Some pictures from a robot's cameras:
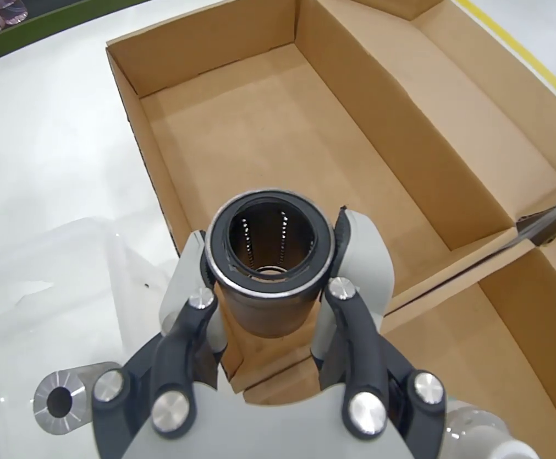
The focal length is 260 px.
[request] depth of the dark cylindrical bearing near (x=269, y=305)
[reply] It's about 98 mm away.
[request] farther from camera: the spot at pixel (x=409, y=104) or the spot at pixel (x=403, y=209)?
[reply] I'd go with the spot at pixel (x=403, y=209).
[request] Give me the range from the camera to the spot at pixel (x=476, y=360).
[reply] 196 mm.
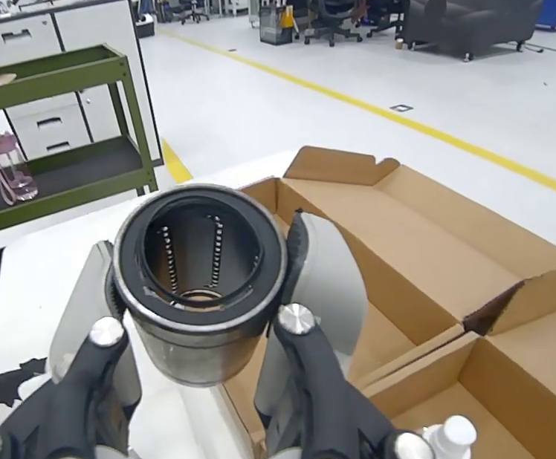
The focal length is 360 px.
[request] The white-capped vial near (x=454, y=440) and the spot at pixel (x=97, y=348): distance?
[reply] Estimated: 189 mm.
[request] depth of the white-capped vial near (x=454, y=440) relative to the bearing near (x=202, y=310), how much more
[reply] It's 92 mm farther away.
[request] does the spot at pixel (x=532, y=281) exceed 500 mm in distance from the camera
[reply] no
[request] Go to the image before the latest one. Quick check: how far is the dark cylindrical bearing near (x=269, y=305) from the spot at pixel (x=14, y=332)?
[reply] roughly 262 mm
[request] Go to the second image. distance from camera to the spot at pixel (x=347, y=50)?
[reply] About 3869 mm from the camera.
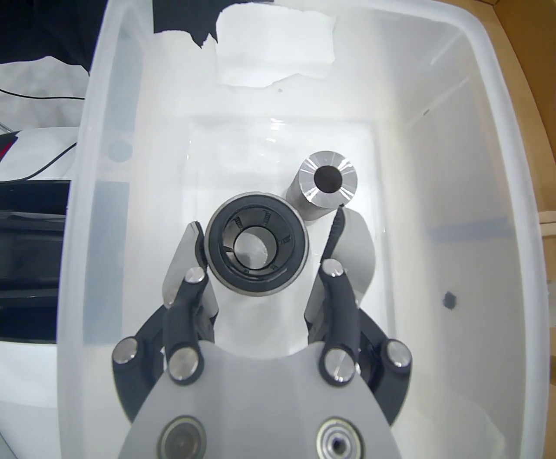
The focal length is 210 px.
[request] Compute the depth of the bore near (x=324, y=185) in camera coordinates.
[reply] It's roughly 131 mm from the lens.
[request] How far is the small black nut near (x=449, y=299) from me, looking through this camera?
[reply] Roughly 117 mm from the viewpoint.
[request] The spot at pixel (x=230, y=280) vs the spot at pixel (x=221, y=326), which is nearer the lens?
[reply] The nearer one is the spot at pixel (x=230, y=280).
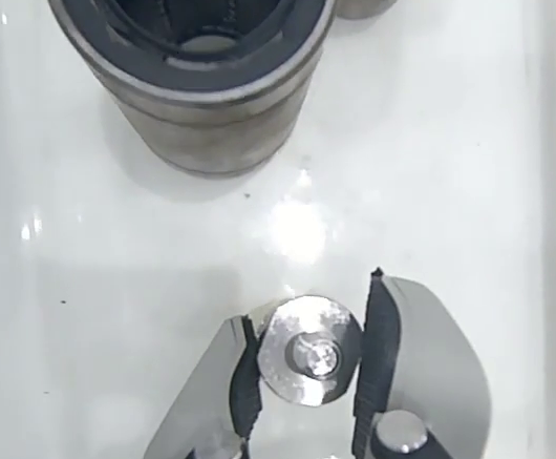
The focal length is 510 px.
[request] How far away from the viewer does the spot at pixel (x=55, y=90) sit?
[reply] I'd estimate 161 mm.
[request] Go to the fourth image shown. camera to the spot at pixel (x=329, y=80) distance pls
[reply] I'd say 167 mm.
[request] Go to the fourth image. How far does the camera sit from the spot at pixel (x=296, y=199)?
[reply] 164 mm or so.
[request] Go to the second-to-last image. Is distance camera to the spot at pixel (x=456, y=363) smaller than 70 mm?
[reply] no
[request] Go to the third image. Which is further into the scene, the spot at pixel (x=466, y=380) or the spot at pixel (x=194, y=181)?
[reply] That's the spot at pixel (x=194, y=181).
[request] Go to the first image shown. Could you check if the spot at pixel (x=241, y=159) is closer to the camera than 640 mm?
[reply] yes
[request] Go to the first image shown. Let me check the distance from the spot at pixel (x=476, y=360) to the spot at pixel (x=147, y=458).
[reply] ~239 mm
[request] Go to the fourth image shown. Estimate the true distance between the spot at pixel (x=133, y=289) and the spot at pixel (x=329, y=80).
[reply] I'd say 89 mm.
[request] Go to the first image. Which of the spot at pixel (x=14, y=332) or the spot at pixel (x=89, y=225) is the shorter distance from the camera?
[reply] The spot at pixel (x=89, y=225) is in front.
